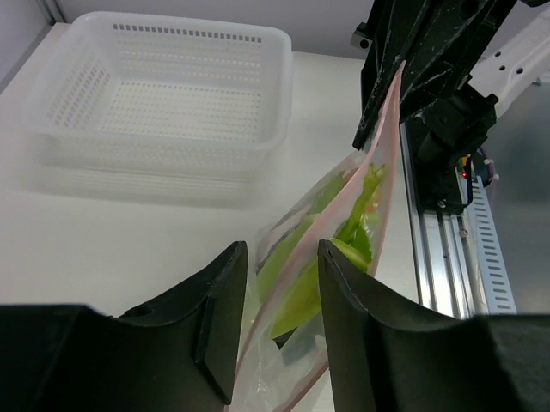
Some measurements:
Question: How far away from the viewer does the spot at pixel [235, 159] sit?
Answer: Approximately 465 millimeters.

Question: How far off is the spot at pixel [160, 33] from whoever took this picture?
Answer: Maybe 561 millimeters.

Question: I want the depth gap: how far behind the spot at pixel [448, 296] is the spot at pixel [192, 97]?
Answer: Depth difference is 154 millimeters.

Question: What's the distance from my viewpoint to the spot at pixel [25, 178]?
Answer: 498 millimeters.

Question: In this picture, how far from the camera is the spot at pixel [505, 69]?
Answer: About 412 millimeters from the camera.

